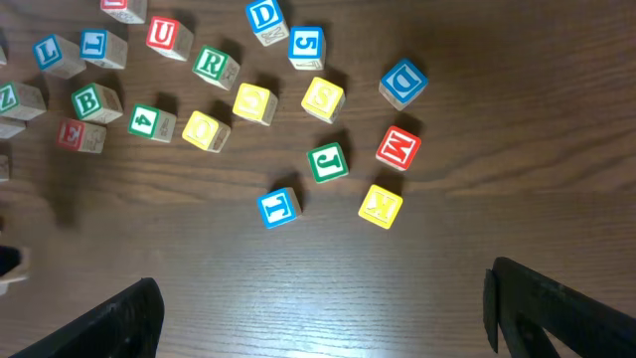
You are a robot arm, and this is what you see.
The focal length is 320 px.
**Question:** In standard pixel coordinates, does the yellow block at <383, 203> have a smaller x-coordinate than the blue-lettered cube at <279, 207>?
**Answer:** No

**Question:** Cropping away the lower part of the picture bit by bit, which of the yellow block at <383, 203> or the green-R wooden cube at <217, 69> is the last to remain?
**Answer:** The green-R wooden cube

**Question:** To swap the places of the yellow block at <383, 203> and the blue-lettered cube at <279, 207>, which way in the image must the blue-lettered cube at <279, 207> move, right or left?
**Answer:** Right

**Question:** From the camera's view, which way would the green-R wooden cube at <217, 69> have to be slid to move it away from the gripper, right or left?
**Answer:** Left

